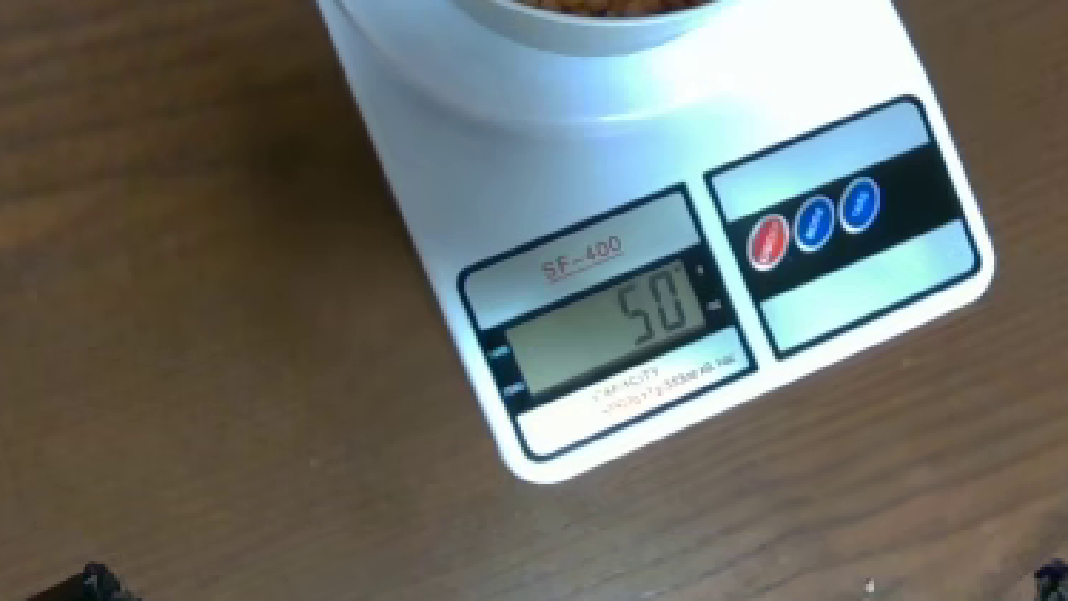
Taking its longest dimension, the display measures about two inches.
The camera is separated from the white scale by ten inches.
